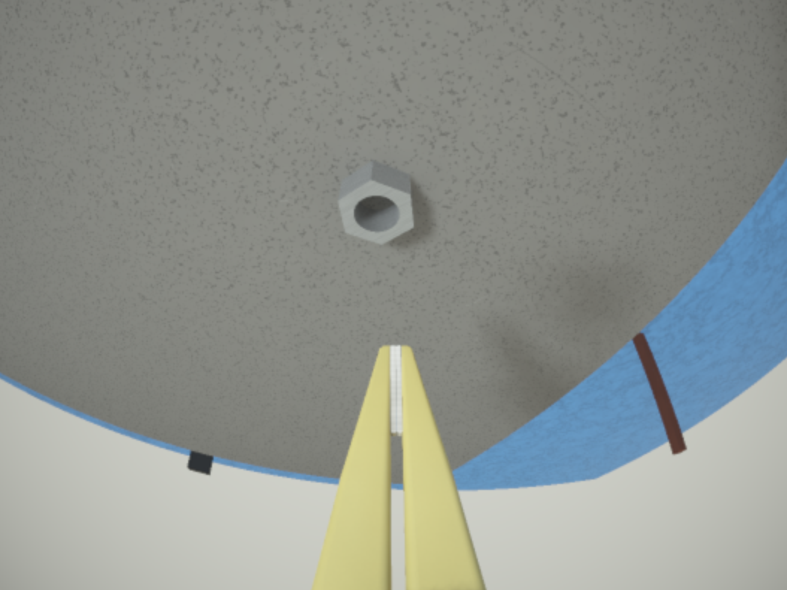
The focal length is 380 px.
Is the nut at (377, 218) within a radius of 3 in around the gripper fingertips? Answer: No
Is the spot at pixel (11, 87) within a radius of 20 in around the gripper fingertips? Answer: Yes
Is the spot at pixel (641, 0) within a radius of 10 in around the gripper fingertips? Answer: Yes
